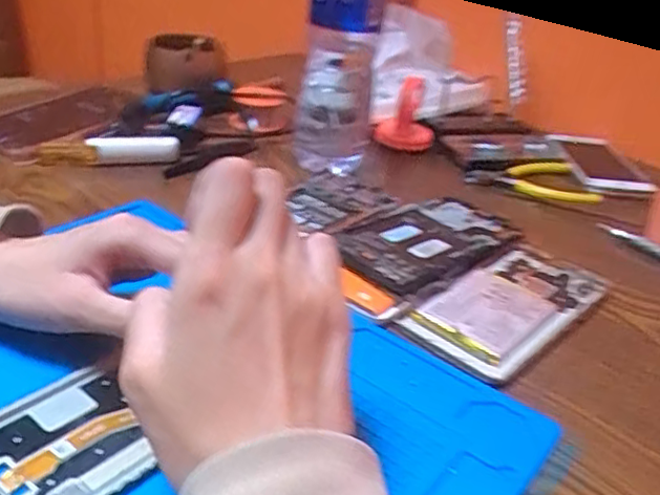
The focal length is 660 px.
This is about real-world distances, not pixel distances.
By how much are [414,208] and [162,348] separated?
304 millimetres

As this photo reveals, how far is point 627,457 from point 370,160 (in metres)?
0.374

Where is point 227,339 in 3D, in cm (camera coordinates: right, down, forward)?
(-3.4, 3.0, 21.7)

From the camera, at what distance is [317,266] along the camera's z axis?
0.249 metres

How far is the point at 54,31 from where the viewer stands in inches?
50.78

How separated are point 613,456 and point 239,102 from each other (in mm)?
477

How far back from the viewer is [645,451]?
0.317 m

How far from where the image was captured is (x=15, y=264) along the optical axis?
315 mm

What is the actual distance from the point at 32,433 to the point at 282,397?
132 millimetres

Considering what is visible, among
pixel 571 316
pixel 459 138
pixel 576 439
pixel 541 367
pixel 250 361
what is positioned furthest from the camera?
pixel 459 138

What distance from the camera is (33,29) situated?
1339mm

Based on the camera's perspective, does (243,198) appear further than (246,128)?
No

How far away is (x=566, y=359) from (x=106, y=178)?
1.176 ft

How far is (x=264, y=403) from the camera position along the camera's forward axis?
0.214 metres

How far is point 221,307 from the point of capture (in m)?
0.217

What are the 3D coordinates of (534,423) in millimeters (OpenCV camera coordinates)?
(100, 86, 319)

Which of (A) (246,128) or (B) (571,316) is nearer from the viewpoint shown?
(B) (571,316)

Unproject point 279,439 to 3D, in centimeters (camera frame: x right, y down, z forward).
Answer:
(-1.6, 6.0, 20.6)

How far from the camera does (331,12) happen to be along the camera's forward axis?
1.699 feet

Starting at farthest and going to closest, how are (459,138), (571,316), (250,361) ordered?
(459,138)
(571,316)
(250,361)

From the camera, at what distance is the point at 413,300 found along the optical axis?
1.298 feet

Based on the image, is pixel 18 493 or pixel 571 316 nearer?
pixel 18 493

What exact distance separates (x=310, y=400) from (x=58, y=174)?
1.209ft
